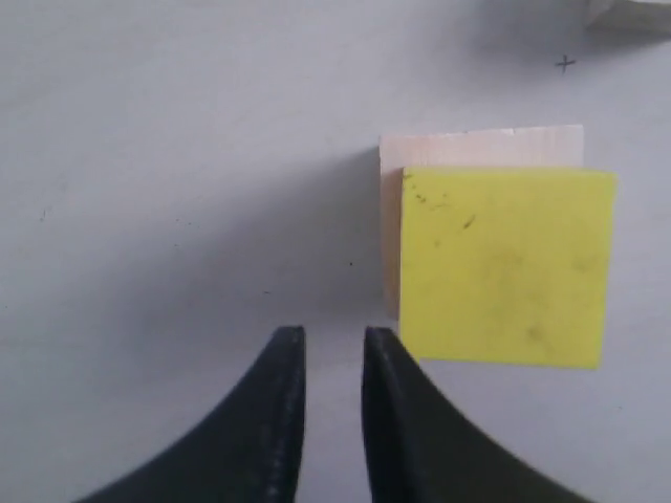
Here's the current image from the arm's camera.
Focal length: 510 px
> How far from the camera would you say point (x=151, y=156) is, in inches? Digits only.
12.3
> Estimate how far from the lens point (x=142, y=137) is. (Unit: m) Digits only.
0.312
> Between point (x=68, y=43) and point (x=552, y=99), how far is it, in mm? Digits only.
279
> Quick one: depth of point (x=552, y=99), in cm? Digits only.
27.7
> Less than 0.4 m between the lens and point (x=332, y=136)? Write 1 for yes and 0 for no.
1
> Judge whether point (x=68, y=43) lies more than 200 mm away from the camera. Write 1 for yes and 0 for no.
1
